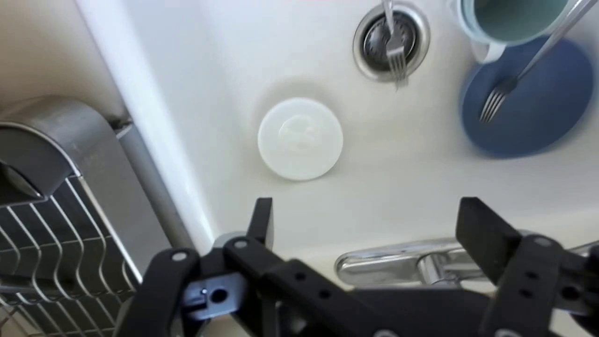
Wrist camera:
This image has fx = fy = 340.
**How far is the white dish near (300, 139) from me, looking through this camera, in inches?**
22 inches

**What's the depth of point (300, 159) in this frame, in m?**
0.58 meters

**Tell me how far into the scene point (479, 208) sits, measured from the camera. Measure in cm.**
14 centimeters

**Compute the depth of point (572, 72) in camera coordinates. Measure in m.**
0.48 meters

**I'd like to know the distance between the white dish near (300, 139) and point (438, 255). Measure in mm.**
271 millimeters

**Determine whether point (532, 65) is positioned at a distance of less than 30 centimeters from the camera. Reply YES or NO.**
NO

